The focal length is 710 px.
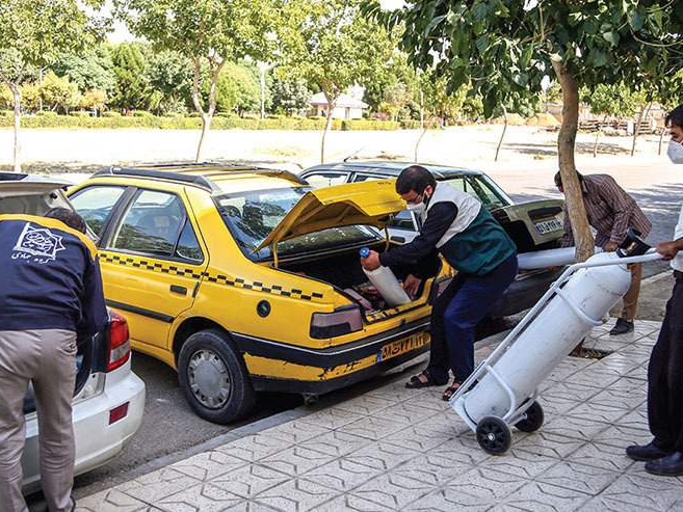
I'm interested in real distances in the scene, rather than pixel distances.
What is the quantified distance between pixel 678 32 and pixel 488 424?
144 inches

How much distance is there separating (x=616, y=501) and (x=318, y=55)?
21.2 metres

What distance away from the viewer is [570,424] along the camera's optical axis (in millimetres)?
4662

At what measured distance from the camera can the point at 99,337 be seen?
3776mm

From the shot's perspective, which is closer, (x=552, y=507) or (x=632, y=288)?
(x=552, y=507)

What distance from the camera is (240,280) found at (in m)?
4.85

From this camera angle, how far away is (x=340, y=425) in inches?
188

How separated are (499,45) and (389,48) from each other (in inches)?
748

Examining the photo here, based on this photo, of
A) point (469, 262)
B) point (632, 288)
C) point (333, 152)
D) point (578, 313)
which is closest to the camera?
point (578, 313)

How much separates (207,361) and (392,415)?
4.44 ft

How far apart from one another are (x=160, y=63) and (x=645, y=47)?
74.5 meters

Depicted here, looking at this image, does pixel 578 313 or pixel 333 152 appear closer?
pixel 578 313

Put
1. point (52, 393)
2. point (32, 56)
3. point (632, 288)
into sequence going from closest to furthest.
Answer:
point (52, 393), point (632, 288), point (32, 56)

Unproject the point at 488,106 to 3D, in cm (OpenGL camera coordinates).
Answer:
(126, 128, -607)

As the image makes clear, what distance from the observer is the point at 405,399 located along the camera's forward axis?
5263 millimetres

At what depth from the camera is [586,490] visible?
12.2ft

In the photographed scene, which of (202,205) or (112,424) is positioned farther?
(202,205)

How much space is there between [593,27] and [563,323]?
239 centimetres

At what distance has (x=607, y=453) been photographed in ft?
13.7

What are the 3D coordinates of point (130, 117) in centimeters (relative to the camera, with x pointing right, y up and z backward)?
(-1740, 1140, -5862)

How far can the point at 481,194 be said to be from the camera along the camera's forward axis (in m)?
8.01

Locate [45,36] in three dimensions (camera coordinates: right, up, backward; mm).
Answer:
(-7852, 5813, -18849)

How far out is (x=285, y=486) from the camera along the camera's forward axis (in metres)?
3.85
